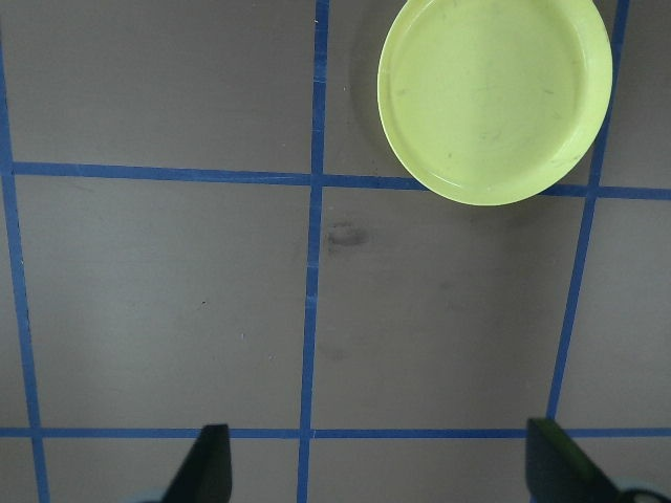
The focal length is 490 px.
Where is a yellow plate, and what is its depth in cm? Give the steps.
Position in the image: (495, 86)
Opposite edges: (379, 102), (607, 102)
Span in the image = 607 - 379 = 228 px
Real span ≈ 18.4 cm
Depth = focal length · real span / span in the image = 490 · 18.4 / 228 = 39.5 cm
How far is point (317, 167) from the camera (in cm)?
40.0
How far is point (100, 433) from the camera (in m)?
0.45
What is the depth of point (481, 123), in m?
0.40
